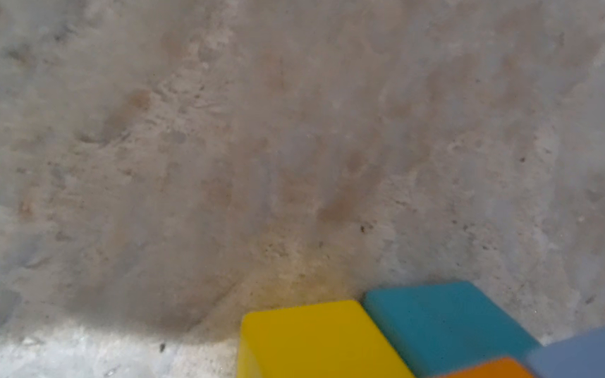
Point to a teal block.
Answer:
[443,326]

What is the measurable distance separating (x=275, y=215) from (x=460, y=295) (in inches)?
1.97

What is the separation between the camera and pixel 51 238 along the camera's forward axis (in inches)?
3.41

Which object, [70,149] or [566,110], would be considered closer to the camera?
[70,149]

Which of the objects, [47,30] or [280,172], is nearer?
[47,30]

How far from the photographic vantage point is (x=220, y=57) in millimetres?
86

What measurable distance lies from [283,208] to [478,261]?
5.7 centimetres

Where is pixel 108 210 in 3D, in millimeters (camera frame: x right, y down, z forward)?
(-38, 4, 89)

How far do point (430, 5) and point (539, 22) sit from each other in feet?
0.090

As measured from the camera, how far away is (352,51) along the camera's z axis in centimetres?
9.6

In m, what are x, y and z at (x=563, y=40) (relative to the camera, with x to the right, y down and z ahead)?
(0.056, -0.031, 0.114)

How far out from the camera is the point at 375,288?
12.2 cm

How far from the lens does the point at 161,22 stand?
7.9cm

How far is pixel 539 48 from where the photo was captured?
0.369ft

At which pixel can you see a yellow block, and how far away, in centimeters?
(311, 363), 9.6 centimeters

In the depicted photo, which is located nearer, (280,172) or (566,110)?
(280,172)

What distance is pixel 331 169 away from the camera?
104 mm

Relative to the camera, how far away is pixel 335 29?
0.303ft
